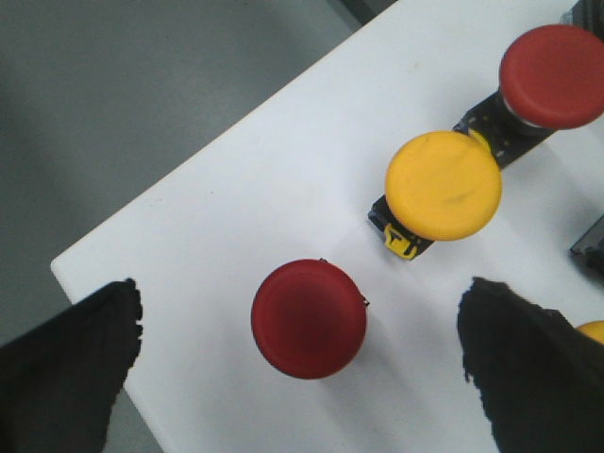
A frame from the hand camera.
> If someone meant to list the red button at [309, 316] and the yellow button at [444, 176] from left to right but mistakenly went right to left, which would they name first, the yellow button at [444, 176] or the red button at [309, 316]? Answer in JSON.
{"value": "the yellow button"}
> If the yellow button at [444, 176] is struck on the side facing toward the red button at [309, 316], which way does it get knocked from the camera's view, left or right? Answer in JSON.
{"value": "right"}
